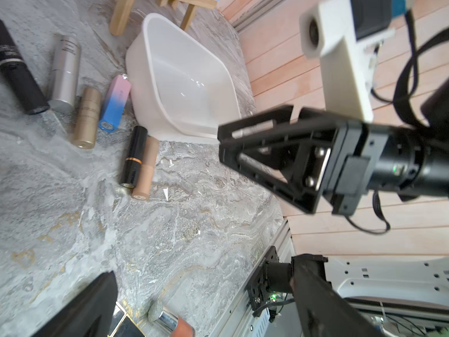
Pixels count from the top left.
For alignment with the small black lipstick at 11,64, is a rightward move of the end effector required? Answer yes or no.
no

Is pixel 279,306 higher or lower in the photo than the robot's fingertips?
lower

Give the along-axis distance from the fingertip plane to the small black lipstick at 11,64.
12.2 cm

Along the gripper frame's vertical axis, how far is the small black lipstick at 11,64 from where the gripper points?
8.6 cm up

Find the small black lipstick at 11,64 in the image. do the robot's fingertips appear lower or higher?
lower

